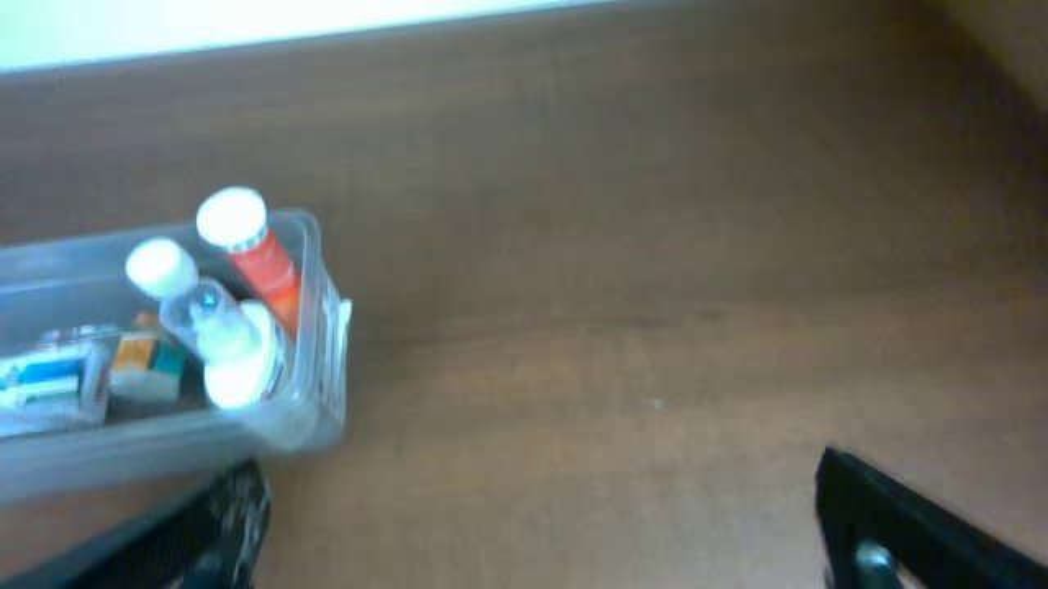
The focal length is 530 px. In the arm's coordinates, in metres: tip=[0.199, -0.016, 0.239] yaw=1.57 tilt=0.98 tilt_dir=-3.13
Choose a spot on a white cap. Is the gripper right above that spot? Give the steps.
White cap: pixel (161, 267)
Going straight down, the gripper lands at: (532, 577)
Error right in the picture: about -0.202 m
Error up in the picture: about 0.143 m
Picture right, in the arm's axes = (cos(yaw), sin(yaw)) = (cos(1.57), sin(1.57)) = (0.001, 1.000)
Picture up, in the arm's axes = (-sin(yaw), cos(yaw)) = (-1.000, 0.001)
Move = error right * picture right + error up * picture up = -0.202 * (0.001, 1.000) + 0.143 * (-1.000, 0.001) = (-0.143, -0.202) m
New position = tip + move = (0.199, -0.016) + (-0.143, -0.202) = (0.056, -0.218) m
Distance to move = sqrt((-0.143)^2 + (-0.202)^2) = 0.247 m
Lined up (within 0.02 m)? 0.247 >= 0.02, so no
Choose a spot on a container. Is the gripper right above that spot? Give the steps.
Container: pixel (67, 288)
Going straight down, the gripper lands at: (532, 577)
Error right in the picture: about -0.310 m
Error up in the picture: about 0.166 m
Picture right, in the arm's axes = (cos(yaw), sin(yaw)) = (cos(1.57), sin(1.57)) = (0.001, 1.000)
Picture up, in the arm's axes = (-sin(yaw), cos(yaw)) = (-1.000, 0.001)
Move = error right * picture right + error up * picture up = -0.310 * (0.001, 1.000) + 0.166 * (-1.000, 0.001) = (-0.166, -0.310) m
New position = tip + move = (0.199, -0.016) + (-0.166, -0.310) = (0.033, -0.326) m
Distance to move = sqrt((-0.166)^2 + (-0.310)^2) = 0.352 m
Lined up (within 0.02 m)? 0.352 >= 0.02, so no
